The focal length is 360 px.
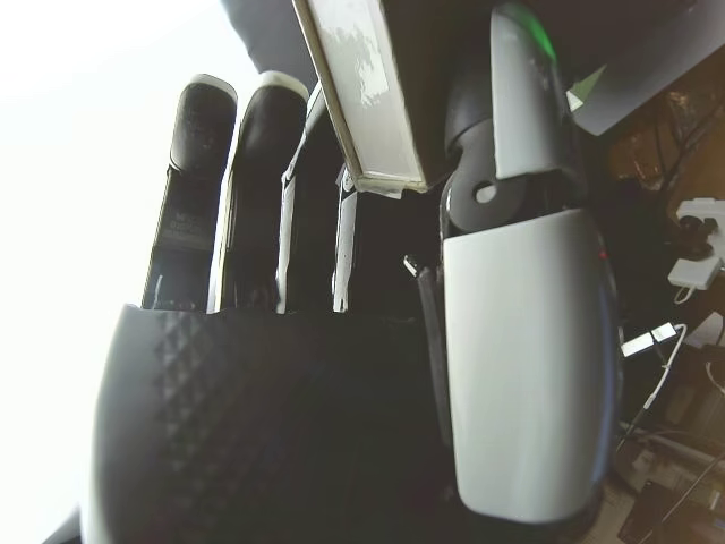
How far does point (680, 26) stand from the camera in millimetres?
401

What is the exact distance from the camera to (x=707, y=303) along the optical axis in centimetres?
74.7

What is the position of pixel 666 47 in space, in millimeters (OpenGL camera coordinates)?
(395, 319, -435)

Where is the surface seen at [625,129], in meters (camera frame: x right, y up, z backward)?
(0.717, 0.444, -0.944)

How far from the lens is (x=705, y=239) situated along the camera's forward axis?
26.37 inches

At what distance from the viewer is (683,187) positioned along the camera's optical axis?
728mm

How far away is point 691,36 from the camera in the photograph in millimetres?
404

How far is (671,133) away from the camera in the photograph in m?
0.794

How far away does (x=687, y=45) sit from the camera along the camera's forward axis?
417 millimetres

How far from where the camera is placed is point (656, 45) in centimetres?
44.2

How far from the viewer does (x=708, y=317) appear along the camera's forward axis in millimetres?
762
